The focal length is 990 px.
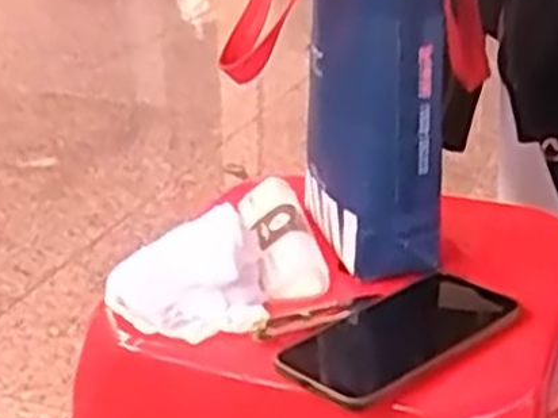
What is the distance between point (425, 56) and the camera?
0.61m

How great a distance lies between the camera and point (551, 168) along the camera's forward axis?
3.436 feet

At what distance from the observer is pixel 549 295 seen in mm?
649

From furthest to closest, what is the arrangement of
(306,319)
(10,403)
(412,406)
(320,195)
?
(10,403) > (320,195) > (306,319) > (412,406)

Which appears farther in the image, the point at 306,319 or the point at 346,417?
the point at 306,319

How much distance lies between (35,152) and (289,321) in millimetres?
1508

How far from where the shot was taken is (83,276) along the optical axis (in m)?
1.62

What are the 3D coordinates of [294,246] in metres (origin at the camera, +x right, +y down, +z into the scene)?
(0.011, 0.026, 0.690)

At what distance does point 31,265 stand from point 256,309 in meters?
1.11

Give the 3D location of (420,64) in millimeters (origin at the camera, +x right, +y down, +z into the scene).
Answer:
(88, -90, 616)

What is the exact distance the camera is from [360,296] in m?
0.68

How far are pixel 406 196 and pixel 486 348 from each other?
110 mm

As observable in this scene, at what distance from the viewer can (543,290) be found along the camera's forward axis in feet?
2.14

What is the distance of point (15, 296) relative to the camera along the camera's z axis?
157.9 cm

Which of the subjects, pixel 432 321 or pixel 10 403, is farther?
pixel 10 403

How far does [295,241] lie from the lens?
69.4 cm

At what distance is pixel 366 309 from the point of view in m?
0.67

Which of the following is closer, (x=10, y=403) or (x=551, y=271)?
(x=551, y=271)

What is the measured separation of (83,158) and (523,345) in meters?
1.47

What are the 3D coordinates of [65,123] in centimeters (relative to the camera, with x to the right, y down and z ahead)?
(-45.5, -18.2, 218.4)

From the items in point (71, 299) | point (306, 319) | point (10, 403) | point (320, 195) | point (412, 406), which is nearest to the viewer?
point (412, 406)

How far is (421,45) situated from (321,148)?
115 millimetres

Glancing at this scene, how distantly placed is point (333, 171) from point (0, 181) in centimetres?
139.5
